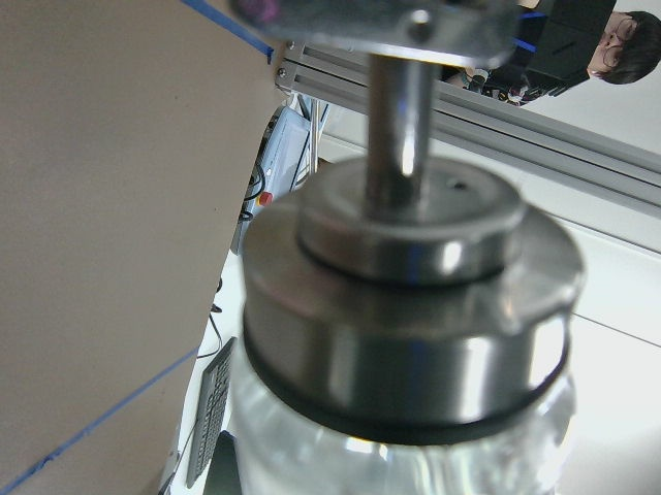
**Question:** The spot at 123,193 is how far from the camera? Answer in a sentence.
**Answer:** Relative to the camera, the spot at 123,193 sits at a depth of 0.375 m.

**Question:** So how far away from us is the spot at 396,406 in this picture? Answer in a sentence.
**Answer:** In this image, the depth of the spot at 396,406 is roughly 0.223 m.

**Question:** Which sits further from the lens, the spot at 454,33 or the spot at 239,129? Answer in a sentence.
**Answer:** From the camera's viewpoint, the farther of the spot at 239,129 and the spot at 454,33 is the spot at 239,129.

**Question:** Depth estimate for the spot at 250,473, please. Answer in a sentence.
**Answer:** The spot at 250,473 lies at roughly 0.256 m from the camera.

